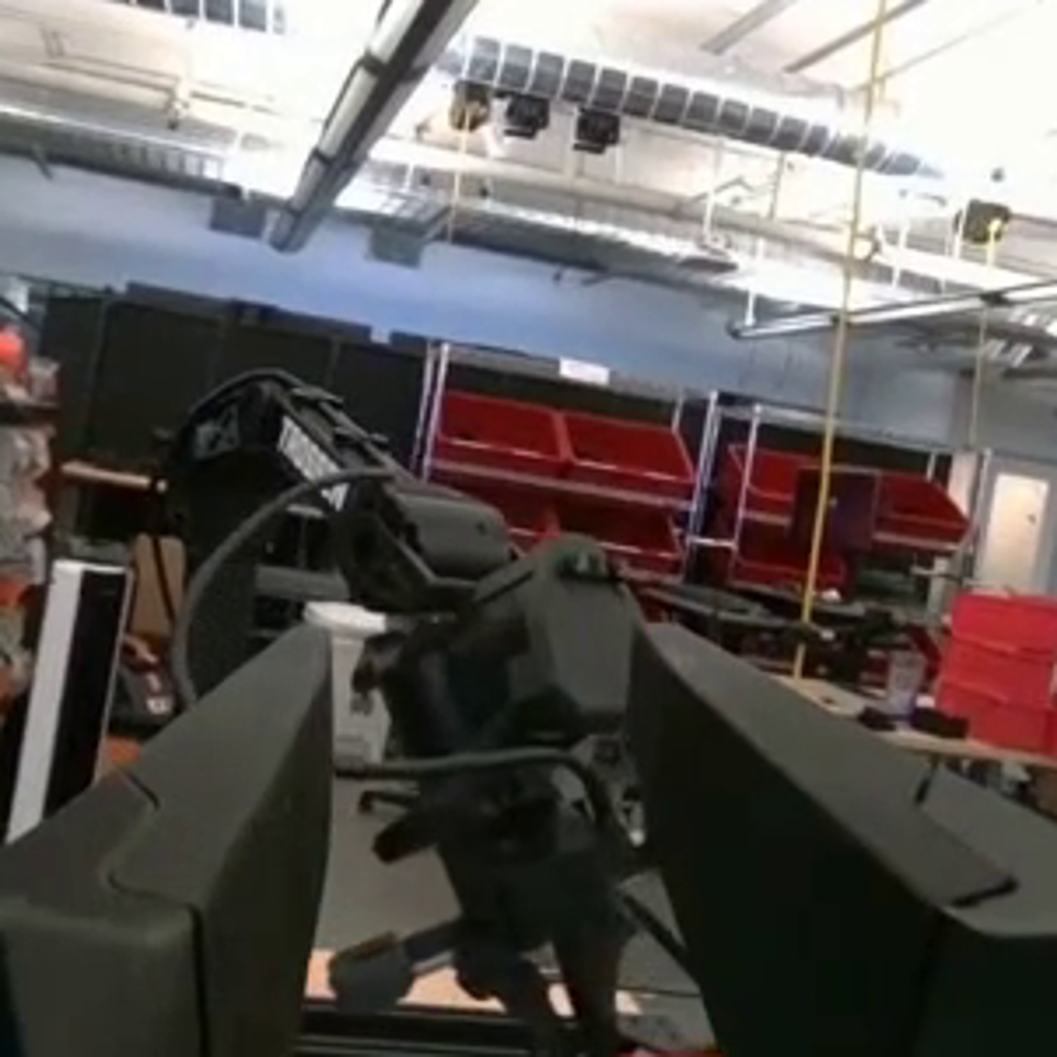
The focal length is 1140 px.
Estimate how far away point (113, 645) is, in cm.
238.5
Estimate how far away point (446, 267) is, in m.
5.053
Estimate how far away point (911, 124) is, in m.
4.181
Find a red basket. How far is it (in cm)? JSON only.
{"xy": [631, 456], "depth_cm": 434.4}
